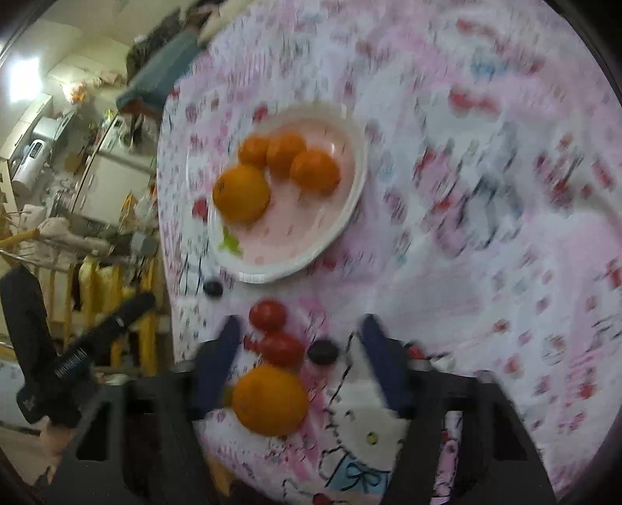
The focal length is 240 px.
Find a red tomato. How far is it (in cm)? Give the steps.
Position in the image: (268, 314)
Opposite edges: (267, 299), (267, 331)
Apparent size = 331 - 299 = 32 px
Actual size ≈ 2.8 cm
Distance = focal length × actual size / apparent size = 240 × 2.8 / 32 = 21.0 cm
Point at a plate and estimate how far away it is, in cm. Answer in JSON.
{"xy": [299, 225], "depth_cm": 22.5}
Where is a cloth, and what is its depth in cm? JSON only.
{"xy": [480, 242], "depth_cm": 12.2}
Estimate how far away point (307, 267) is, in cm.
20.5
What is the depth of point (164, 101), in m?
0.376
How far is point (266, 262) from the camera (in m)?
0.222
